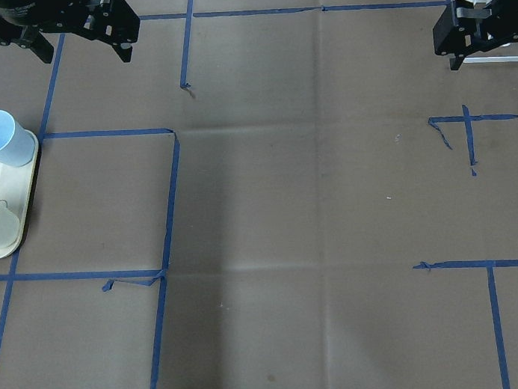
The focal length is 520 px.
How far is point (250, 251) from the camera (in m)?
0.80
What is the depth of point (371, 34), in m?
0.95
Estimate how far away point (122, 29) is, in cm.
52.5
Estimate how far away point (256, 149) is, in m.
0.87
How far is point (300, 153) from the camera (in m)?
0.86
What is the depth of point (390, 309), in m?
0.76
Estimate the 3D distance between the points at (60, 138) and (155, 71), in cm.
19.7
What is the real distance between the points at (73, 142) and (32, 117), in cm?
9.3
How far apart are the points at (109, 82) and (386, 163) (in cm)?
51.4
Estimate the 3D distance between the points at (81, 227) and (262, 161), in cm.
30.6
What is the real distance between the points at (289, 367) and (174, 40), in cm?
60.1
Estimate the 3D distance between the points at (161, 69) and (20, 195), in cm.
31.4
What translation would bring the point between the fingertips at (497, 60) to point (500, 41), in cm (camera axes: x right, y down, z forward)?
-2.6, -0.6, -8.0
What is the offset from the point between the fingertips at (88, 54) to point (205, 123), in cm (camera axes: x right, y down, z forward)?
7.4, 7.4, 30.1
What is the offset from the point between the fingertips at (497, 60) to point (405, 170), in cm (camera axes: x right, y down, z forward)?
-4.2, 13.7, 29.4
